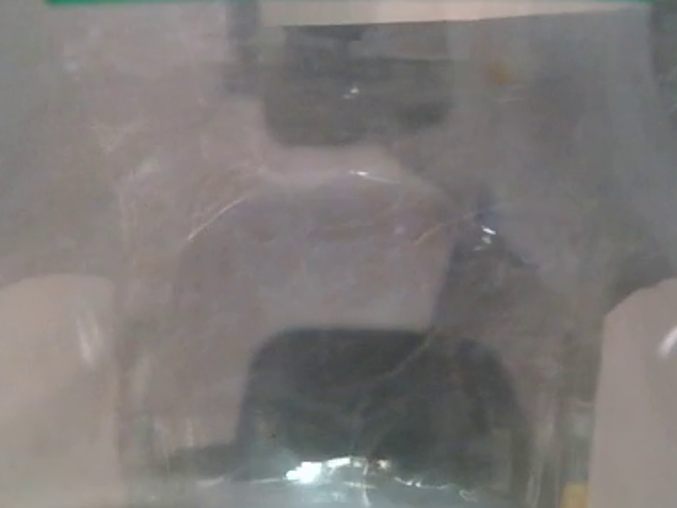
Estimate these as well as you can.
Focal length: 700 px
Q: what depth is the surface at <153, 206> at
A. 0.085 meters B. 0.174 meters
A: A.
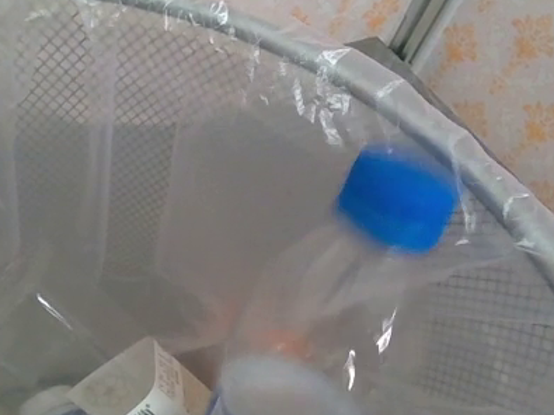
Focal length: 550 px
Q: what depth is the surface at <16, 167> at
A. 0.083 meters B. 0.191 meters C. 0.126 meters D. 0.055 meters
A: B.
